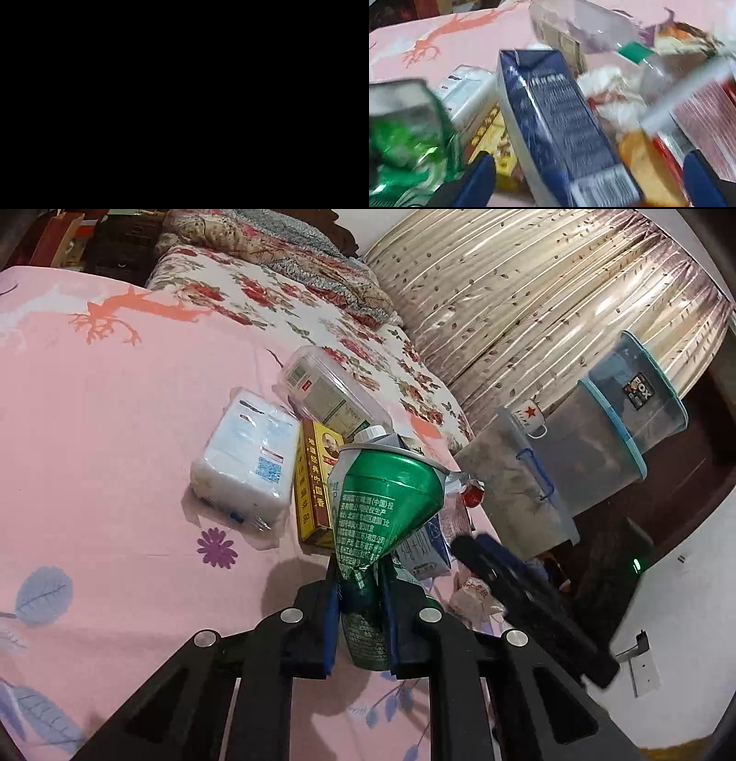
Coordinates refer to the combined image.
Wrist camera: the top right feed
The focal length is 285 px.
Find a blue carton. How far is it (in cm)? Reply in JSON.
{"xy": [556, 134], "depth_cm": 15.0}
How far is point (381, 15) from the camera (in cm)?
121.4
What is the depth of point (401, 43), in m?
0.474
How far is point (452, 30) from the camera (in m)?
0.470
